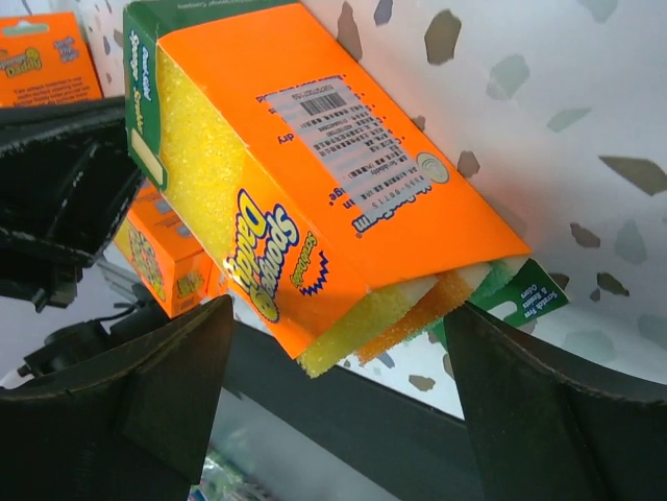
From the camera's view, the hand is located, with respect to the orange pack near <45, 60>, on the right.
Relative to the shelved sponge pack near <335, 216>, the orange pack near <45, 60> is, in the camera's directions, 21 centimetres left, 13 centimetres up and 18 centimetres forward.
